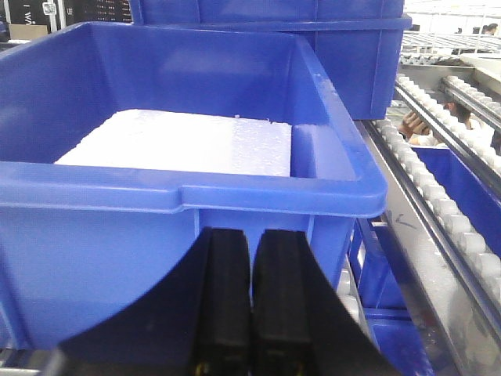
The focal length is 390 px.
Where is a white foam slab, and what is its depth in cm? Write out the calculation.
Location: (181, 140)
Opposite edges: (86, 136), (290, 147)
Apparent span = √((290 - 86)² + (147 - 136)²) = 204 px
Physical span ≈ 24.4 cm
Distance = focal length × physical span / apparent span = 390 × 24.4 / 204 = 46.6 cm
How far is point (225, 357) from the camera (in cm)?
7.3
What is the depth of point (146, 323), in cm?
7.1
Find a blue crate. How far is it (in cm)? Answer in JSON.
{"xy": [156, 258], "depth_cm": 24.6}
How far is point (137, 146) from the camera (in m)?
0.446
